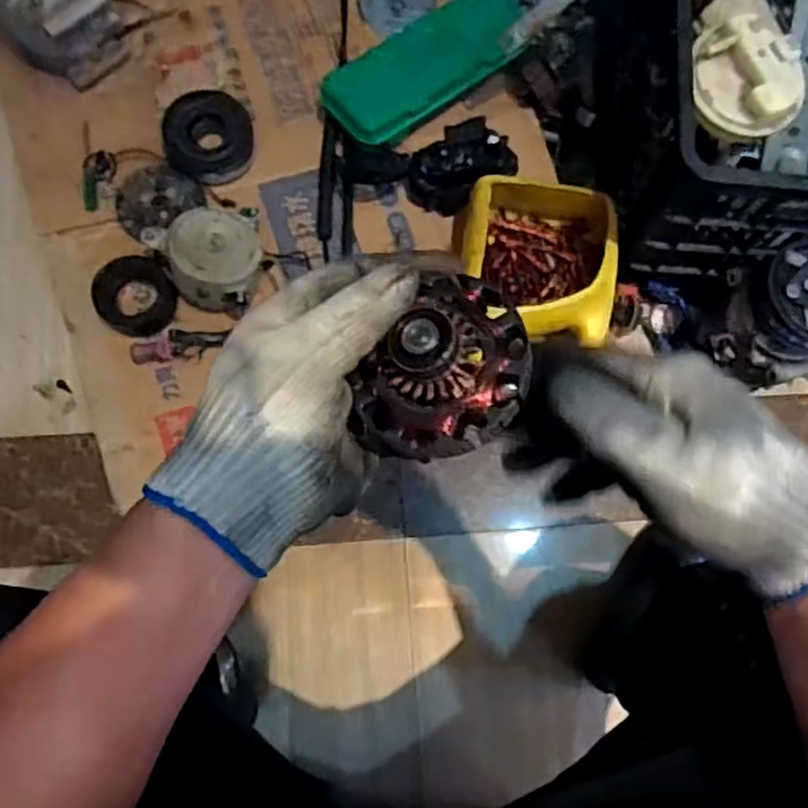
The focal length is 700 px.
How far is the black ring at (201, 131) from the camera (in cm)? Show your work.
Edge pixels: (207, 89), (207, 186)
Physical span ≈ 12.4 cm
Apparent span = 186 − 89 = 97 px
Depth = focal length × physical span / apparent span = 700 × 12.4 / 97 = 89.5 cm
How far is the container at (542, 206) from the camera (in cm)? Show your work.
Edge pixels: (534, 181), (534, 339)
Physical span ≈ 19.3 cm
Apparent span = 339 − 181 = 158 px
Depth = focal length × physical span / apparent span = 700 × 19.3 / 158 = 85.5 cm
